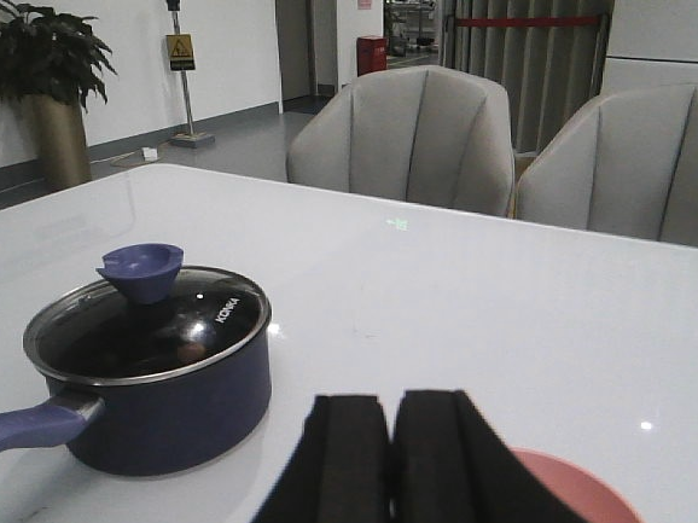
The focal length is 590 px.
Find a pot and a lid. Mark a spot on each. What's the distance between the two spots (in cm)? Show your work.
Pot: at (151, 355), depth ≈ 39.7 cm
Lid: at (94, 337), depth ≈ 41.4 cm
Gap across the image ≈ 4.7 cm
Depth gap = 41.4 - 39.7 = 1.7 cm
Total distance = √(gap across the image² + depth gap²) = √(4.7² + 1.7²) = 5.0 cm
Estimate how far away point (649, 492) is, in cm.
41.4
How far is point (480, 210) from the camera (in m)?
1.130
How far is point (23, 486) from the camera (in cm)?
41.7
